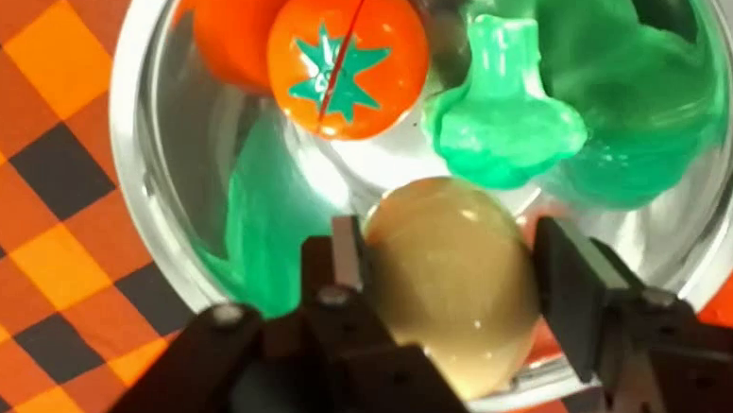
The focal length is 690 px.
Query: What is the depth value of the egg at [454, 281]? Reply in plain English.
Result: About 15.2 centimetres from the camera.
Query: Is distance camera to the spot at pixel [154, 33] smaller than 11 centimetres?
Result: No.
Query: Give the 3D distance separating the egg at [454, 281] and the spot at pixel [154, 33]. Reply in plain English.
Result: I get 12.2 centimetres.
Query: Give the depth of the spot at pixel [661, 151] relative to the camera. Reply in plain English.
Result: Estimated at 21.6 centimetres.
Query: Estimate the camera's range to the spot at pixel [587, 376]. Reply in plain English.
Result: It's about 14.7 centimetres away.
